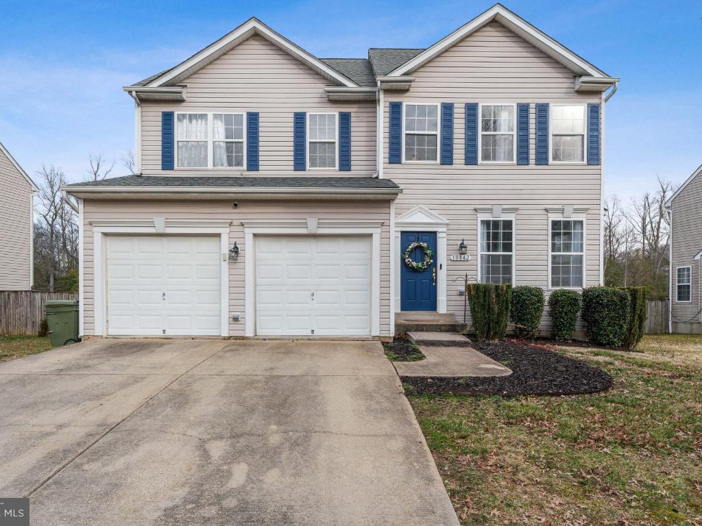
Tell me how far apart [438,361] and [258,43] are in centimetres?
971

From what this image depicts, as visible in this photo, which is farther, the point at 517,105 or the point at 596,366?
the point at 517,105

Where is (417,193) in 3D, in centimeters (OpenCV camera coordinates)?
(176, -184, 1032)

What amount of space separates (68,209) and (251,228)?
1014 inches

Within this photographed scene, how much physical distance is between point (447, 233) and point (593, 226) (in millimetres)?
3972

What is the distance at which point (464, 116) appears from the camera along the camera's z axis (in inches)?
410

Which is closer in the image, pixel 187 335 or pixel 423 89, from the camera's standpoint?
pixel 187 335

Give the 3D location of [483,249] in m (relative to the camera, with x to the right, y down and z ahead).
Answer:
(3.54, -0.36, 10.49)

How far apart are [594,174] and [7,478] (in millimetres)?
12581

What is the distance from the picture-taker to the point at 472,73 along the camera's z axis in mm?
10462

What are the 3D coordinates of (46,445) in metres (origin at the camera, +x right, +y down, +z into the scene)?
(-2.94, 1.76, 3.65)

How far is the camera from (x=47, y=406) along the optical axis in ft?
15.2

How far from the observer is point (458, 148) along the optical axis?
34.2 ft

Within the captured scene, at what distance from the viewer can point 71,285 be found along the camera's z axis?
21.0m

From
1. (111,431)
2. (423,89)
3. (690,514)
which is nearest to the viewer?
(690,514)

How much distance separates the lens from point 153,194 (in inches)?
330

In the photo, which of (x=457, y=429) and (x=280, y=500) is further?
(x=457, y=429)

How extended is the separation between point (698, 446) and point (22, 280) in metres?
20.5

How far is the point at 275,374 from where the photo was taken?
594 centimetres

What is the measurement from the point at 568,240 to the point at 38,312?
16041 millimetres

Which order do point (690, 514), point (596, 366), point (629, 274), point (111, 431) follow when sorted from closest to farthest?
point (690, 514)
point (111, 431)
point (596, 366)
point (629, 274)

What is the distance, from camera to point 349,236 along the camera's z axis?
8878 millimetres

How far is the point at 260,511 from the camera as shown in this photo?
275 centimetres
